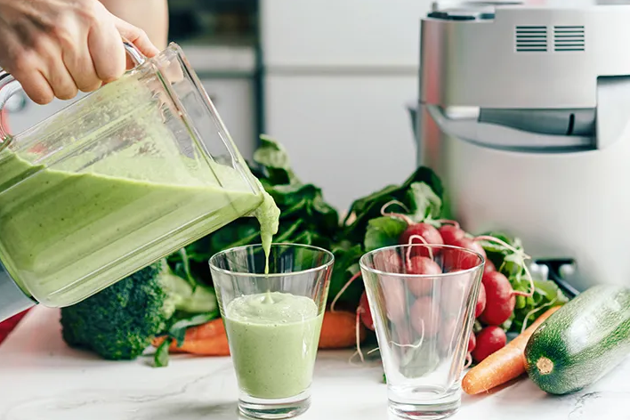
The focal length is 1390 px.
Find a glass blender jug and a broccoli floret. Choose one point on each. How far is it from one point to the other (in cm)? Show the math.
Glass blender jug: at (83, 194), depth ≈ 98.3 cm
Broccoli floret: at (132, 312), depth ≈ 119.3 cm
Difference in the image plane ≈ 10.1 cm
Depth difference = 119.3 − 98.3 = 21.0 cm
Straight-line distance = √(difference in the image plane² + depth difference²) = √(10.1² + 21.0²) = 23.3 cm
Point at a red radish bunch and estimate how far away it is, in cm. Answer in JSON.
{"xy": [447, 294], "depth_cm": 104.0}
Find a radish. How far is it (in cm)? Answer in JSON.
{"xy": [496, 299], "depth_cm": 116.4}
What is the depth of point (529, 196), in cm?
127.8
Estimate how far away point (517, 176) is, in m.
1.276
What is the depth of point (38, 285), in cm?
101.4
